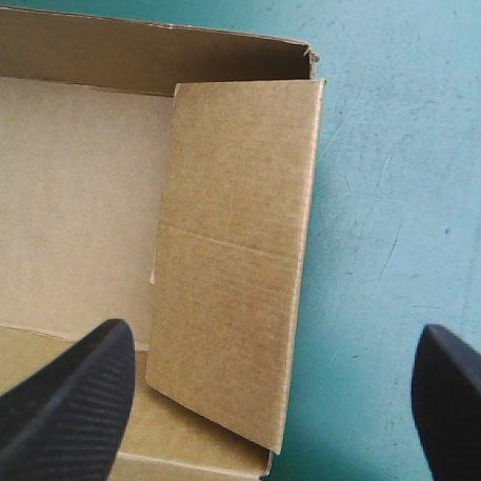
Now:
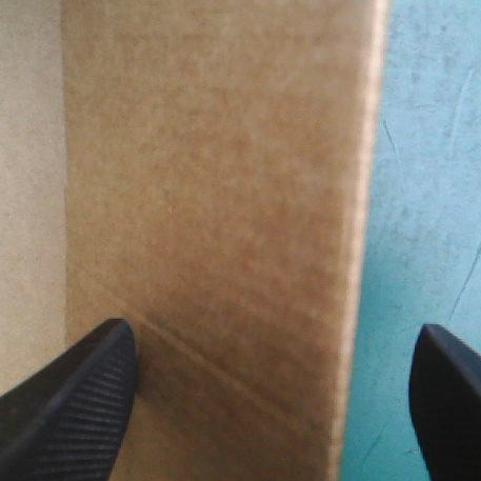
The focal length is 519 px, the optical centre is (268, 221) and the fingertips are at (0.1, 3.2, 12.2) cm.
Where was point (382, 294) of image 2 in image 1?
[342, 266]
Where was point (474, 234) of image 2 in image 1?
[391, 236]
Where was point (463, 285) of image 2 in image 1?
[386, 263]
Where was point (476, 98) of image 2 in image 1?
[392, 168]
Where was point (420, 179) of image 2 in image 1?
[363, 207]
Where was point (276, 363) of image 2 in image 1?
[279, 238]
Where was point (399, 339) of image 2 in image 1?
[351, 291]
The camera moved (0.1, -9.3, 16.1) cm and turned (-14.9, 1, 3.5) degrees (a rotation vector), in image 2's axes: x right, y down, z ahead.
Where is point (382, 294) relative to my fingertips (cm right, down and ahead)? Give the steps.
In image 1: (342, 266)
Lens distortion: small
Corrected for the turn = (342, 266) rotated by (14.9, -1, -3.5) degrees = (332, 126)
Shift in y = 126 - 294 = -168 px
Pixels from centre = 126 - 221 = -95 px
Depth = (focal length * move down - pixels from centre * move ahead) / shift = (519 * (-9.3) - (-95) * 16.1) / (-168) = (-4826.7 - (-1529.5)) / (-168) = -3297.2 / (-168) = 19.6 cm
Right of the camera = (x - centre x) * depth / focal length = (382 - 268) * 19.6 / 519 = 4.3 cm
Down from the camera = (y - centre y) * depth / focal length = (294 - 221) * 19.6 / 519 = 2.8 cm
Offset = (right, down, depth) - fingertips = (4.3, 2.8, 19.6) - (0.1, 3.2, 12.2) = (4.2, -0.4, 7.4) cm
If I closed now, would that point be between the fingertips? no
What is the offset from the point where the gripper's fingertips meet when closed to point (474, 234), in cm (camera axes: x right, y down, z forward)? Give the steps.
In image 1: (391, 236)
Lens distortion: small
Corrected for the turn = (391, 236) rotated by (14.9, -1, -3.5) degrees = (381, 92)
Shift in y = 92 - 234 = -142 px
Pixels from centre = 92 - 221 = -129 px
Depth = (focal length * move down - pixels from centre * move ahead) / shift = (519 * (-9.3) - (-129) * 16.1) / (-142) = (-4826.7 - (-2076.9)) / (-142) = -2749.8 / (-142) = 19.4 cm
Right of the camera = (x - centre x) * depth / focal length = (474 - 268) * 19.4 / 519 = 7.7 cm
Down from the camera = (y - centre y) * depth / focal length = (234 - 221) * 19.4 / 519 = 0.5 cm
Offset = (right, down, depth) - fingertips = (7.7, 0.5, 19.4) - (0.1, 3.2, 12.2) = (7.6, -2.7, 7.2) cm
If I closed now, would that point be between the fingertips? no
